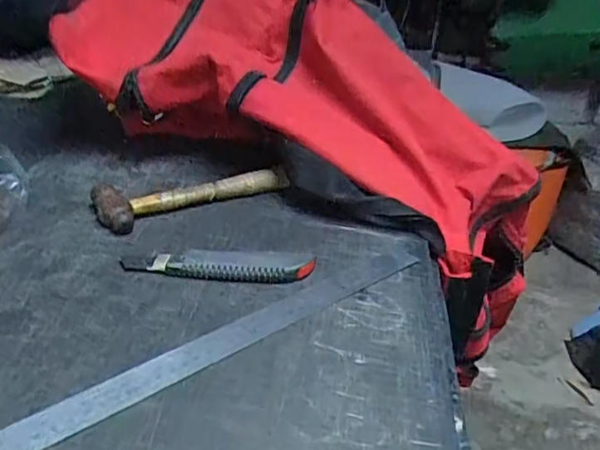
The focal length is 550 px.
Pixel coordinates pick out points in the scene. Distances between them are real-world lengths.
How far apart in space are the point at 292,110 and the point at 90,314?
0.369 metres

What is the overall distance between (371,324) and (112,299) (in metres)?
0.210

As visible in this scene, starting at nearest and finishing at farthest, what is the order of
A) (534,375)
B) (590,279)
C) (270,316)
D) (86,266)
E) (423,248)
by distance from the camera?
(270,316) < (86,266) < (423,248) < (534,375) < (590,279)

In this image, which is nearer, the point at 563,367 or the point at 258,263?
the point at 258,263

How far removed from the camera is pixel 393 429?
356 mm

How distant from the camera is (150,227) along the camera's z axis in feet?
1.781

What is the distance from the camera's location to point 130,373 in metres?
0.372

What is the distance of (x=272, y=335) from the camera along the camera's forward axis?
1.359ft

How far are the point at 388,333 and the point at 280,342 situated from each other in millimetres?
90

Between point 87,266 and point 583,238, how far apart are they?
193.3 cm

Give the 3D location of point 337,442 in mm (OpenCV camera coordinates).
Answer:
(23, 135, 340)

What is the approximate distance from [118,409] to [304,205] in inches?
12.23

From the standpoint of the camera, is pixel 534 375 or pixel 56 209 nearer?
pixel 56 209

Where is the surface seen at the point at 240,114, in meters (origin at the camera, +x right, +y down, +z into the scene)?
(-0.066, -0.122, 0.608)

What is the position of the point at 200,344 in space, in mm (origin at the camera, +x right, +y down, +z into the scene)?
(-73, 87, 403)

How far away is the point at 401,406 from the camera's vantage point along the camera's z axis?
373mm

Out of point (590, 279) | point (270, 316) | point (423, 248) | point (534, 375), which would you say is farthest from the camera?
point (590, 279)

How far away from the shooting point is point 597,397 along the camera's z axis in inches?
58.60

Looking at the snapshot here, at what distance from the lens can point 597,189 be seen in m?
1.974

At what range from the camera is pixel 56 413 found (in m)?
0.336

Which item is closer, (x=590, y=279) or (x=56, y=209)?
(x=56, y=209)

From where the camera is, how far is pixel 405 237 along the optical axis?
0.576 metres

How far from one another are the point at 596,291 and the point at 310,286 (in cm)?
176.9
